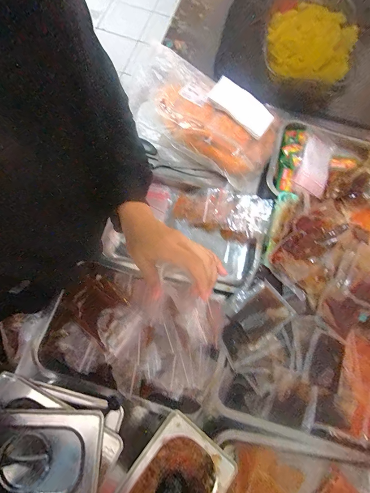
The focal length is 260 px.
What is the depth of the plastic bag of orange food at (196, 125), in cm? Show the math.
Edges: (128, 83), (264, 167)
Actual size ≈ 34.7 cm
Size in the image = √((264 − 128)² + (167 − 83)²) = 160 px
Distance from the camera = focal length × actual size ÷ size in the image = 260 × 34.7 ÷ 160 = 56.4 cm
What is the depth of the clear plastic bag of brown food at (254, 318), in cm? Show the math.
Edges: (226, 353), (294, 310)
Actual size ≈ 13.1 cm
Size in the image = √((294 − 226)² + (353 − 310)²) = 80 px
Distance from the camera = focal length × actual size ÷ size in the image = 260 × 13.1 ÷ 80 = 42.6 cm
